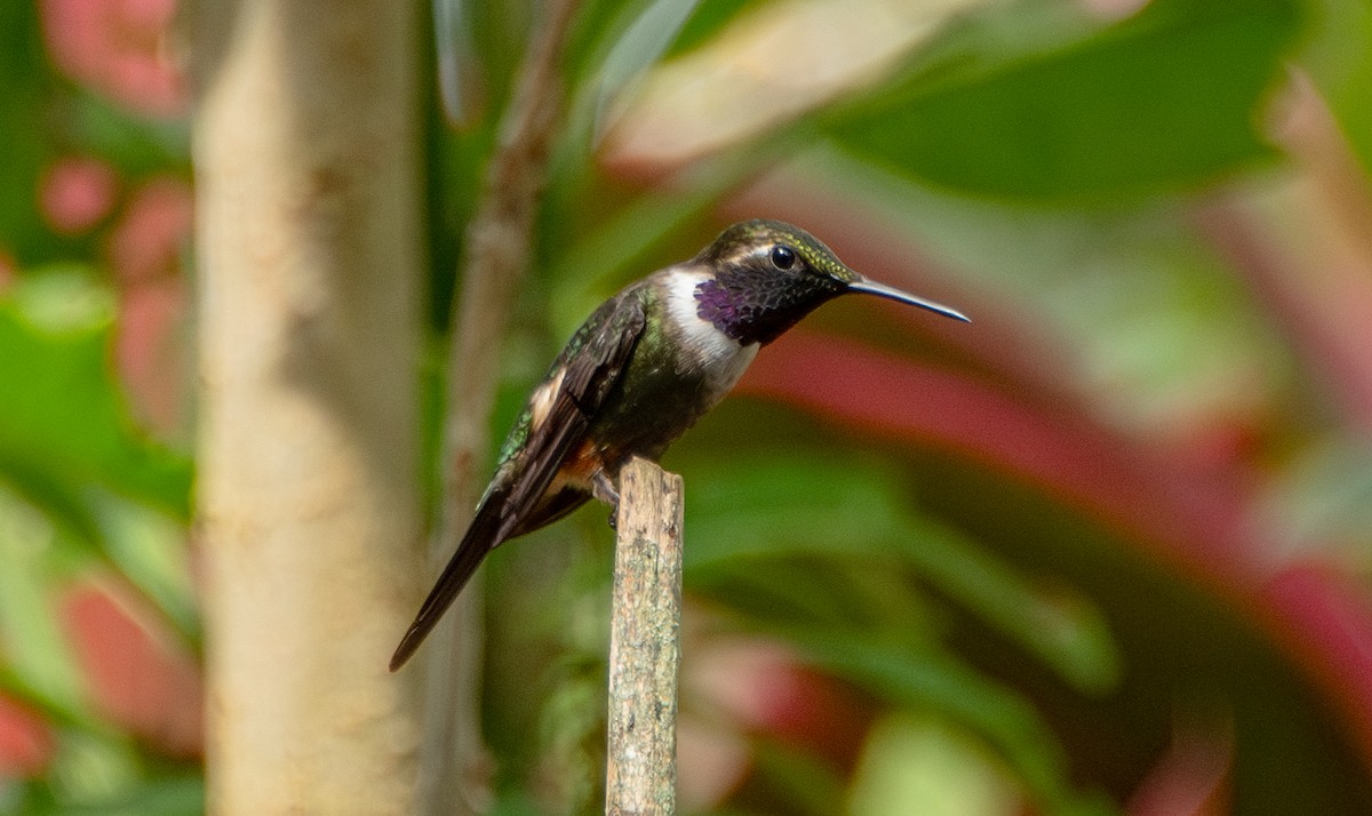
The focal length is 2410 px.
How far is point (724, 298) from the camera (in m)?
0.313
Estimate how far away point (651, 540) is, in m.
0.250
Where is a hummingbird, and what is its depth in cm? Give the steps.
Pixel: (646, 384)
Endpoints: (391, 660), (811, 236)
Size in pixels = √((811 − 391)² + (660 − 236)²) = 597 px
Real size ≈ 7.7 cm
Depth = focal length × real size ÷ size in pixels = 2410 × 7.7 ÷ 597 = 31.1 cm
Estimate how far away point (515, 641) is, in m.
0.330
